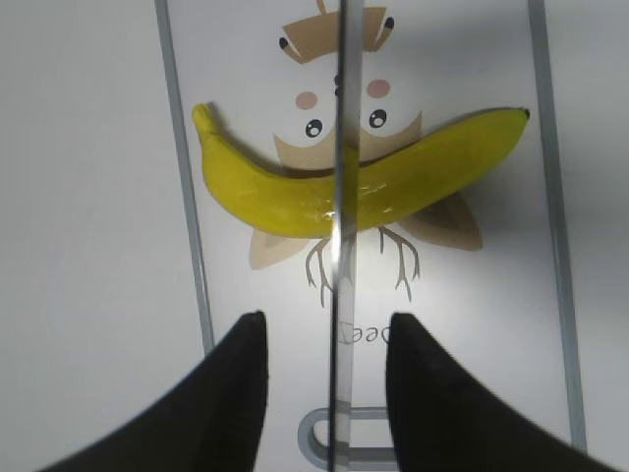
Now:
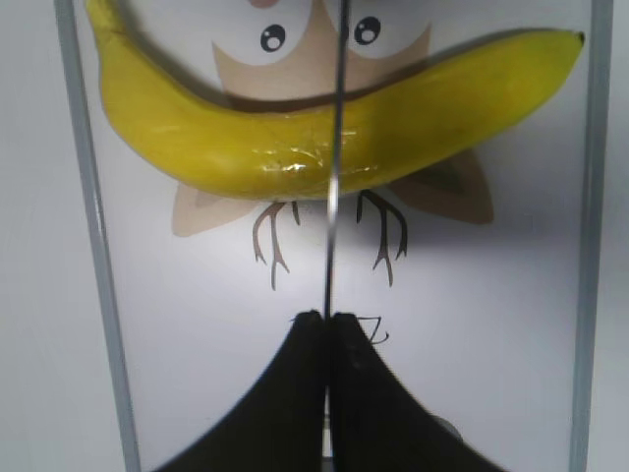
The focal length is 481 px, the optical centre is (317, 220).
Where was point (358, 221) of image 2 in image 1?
[381, 252]
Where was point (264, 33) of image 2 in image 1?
[308, 126]
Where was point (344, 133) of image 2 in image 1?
[361, 188]
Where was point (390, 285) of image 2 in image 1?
[410, 301]
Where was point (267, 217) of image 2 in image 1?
[315, 252]
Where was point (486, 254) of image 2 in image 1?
[480, 273]
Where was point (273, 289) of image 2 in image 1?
[322, 306]
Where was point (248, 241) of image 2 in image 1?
[302, 271]
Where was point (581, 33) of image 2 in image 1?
[526, 110]
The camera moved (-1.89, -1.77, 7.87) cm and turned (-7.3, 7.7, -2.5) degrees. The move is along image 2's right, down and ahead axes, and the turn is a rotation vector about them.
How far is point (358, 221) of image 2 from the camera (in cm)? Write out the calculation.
Same point in image 1: (381, 252)
Lens distortion: small
With the camera's turn undone = (381, 252) rotated by (7.3, -7.7, 2.5) degrees = (316, 192)
Parallax in x = 316 - 358 = -42 px
Pixels from centre = 316 - 317 = -1 px
Depth = (focal length * move right - pixels from centre * move ahead) / parallax = (481 * (-1.89) - (-1) * 7.87) / (-42) = (-909.09 - (-7.87)) / (-42) = -901.22 / (-42) = 21.5 cm
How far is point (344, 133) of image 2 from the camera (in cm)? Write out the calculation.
Same point in image 1: (361, 188)
Lens distortion: small
With the camera's turn undone = (361, 188) rotated by (7.3, -7.7, 2.5) degrees = (299, 126)
Parallax in x = 299 - 344 = -45 px
Pixels from centre = 299 - 317 = -18 px
Depth = (focal length * move right - pixels from centre * move ahead) / parallax = (481 * (-1.89) - (-18) * 7.87) / (-45) = (-909.09 - (-141.66)) / (-45) = -767.43 / (-45) = 17.1 cm
